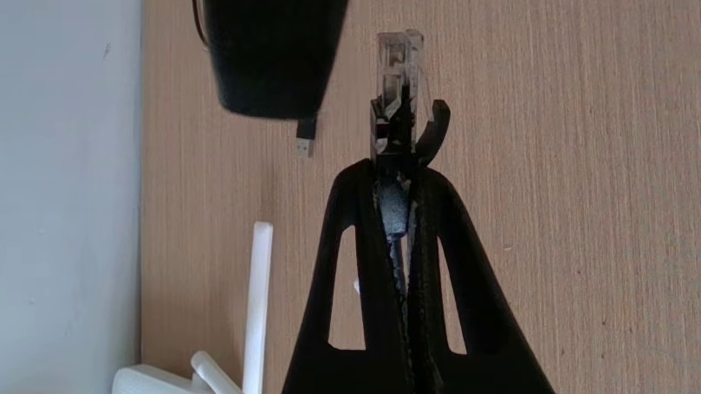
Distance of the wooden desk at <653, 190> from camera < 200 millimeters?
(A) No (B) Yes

A

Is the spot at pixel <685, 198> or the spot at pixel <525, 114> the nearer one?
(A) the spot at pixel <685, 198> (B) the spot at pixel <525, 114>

A

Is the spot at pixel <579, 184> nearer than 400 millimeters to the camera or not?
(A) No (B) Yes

B

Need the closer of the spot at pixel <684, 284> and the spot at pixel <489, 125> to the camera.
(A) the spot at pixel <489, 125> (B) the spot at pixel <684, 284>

B

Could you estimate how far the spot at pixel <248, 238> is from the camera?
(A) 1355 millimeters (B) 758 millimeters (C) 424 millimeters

C

